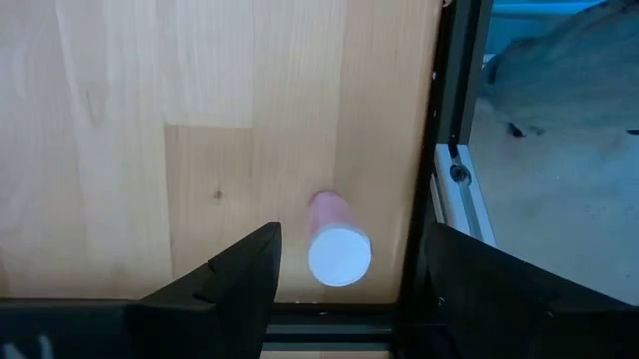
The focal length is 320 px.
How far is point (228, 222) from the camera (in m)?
0.192
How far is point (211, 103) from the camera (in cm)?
17.4
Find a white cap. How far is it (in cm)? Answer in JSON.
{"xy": [340, 253], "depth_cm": 13.2}
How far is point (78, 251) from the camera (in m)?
0.189
